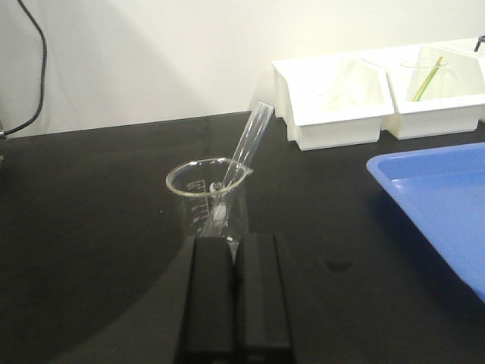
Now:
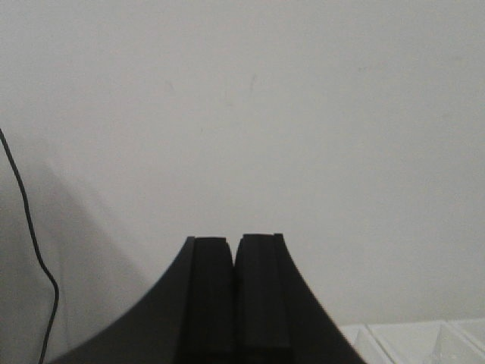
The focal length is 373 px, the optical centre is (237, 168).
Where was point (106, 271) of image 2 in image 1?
[87, 15]
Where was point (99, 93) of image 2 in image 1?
out of view
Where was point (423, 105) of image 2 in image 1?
out of view
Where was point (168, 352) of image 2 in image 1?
on the gripper
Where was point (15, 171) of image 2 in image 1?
out of view
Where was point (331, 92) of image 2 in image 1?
out of view
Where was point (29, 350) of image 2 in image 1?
[29, 102]
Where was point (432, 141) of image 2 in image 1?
out of view
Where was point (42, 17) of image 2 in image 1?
out of view
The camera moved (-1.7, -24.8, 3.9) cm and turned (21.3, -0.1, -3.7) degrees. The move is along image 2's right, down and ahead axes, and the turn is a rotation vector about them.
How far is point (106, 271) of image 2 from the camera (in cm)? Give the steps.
Same point in image 1: (87, 15)
Lens distortion: small
With the camera's turn undone = (87, 15) rotated by (-21.3, 0.1, 3.7) degrees = (105, 153)
Parallax in y = 153 - 271 = -118 px
Pixels from centre = 153 - 168 = -15 px
Depth = (focal length * move down - pixels from centre * move ahead) / parallax = (373 * (-24.8) - (-15) * 3.9) / (-118) = (-9250.4 - (-58.5)) / (-118) = -9191.9 / (-118) = 77.9 cm
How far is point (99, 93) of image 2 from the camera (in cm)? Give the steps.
Same point in image 1: out of view, so can't triangulate
Estimated depth: about 77.1 cm
